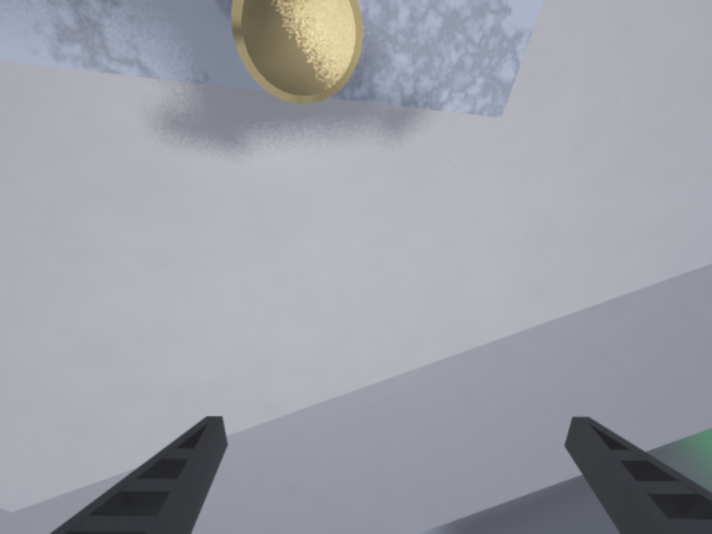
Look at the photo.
Operator: Say which is more distant from the camera: the can at 298,45 or the point at 432,177.
Robot: The point at 432,177
Operator: Say which is more distant from the camera: the point at 320,161 or the point at 121,6.
Robot: The point at 320,161
Operator: Say which is more distant from the camera: the point at 239,385 or the point at 523,205.
Robot: The point at 239,385
Operator: Say which is more distant from the camera: the point at 374,354 or the point at 284,437.
Robot: The point at 284,437
